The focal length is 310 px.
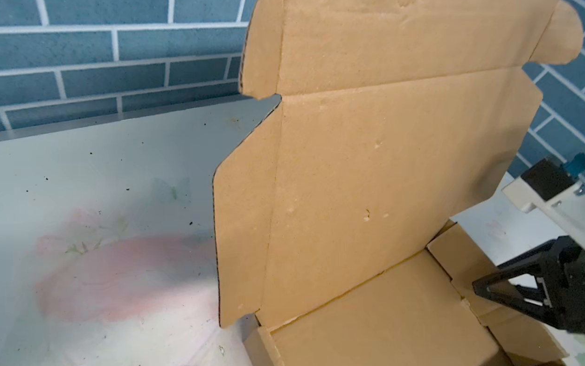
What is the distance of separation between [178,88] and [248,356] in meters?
0.343

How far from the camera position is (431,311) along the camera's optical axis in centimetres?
37.7

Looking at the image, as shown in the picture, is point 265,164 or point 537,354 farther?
point 537,354

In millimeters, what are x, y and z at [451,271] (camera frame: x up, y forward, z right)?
(-105, 409, 194)

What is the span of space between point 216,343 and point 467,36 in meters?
0.280

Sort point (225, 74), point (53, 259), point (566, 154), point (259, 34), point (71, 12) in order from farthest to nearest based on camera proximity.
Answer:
point (566, 154) > point (225, 74) > point (71, 12) > point (53, 259) > point (259, 34)

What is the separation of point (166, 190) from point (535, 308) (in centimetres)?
39.7

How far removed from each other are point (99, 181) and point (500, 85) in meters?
0.375

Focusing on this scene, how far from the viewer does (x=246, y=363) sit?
268 millimetres

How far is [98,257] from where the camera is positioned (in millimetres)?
272

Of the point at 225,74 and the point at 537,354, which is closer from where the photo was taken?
the point at 537,354

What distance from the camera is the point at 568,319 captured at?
11.92 inches

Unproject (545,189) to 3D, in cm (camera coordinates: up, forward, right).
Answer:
(-0.7, 32.4, 23.1)

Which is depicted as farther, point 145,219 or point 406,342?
point 406,342

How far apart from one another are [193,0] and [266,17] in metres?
0.304

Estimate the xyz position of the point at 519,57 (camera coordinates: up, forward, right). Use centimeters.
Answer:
(8.4, 26.2, 16.4)

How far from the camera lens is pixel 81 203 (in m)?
0.296

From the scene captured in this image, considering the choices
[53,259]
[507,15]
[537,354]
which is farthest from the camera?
[537,354]

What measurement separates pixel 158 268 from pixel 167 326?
5.3 cm

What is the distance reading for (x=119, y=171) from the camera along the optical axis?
332mm

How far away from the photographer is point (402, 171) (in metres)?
0.253

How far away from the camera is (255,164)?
153 mm

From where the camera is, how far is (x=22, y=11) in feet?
0.896
